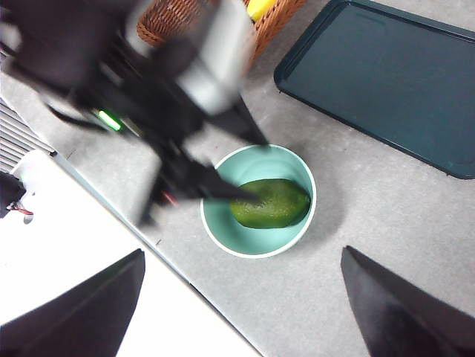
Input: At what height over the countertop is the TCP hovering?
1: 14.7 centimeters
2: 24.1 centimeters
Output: 2
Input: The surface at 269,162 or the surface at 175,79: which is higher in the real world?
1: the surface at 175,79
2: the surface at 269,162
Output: 1
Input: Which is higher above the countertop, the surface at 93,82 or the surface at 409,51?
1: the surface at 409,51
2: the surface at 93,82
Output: 2
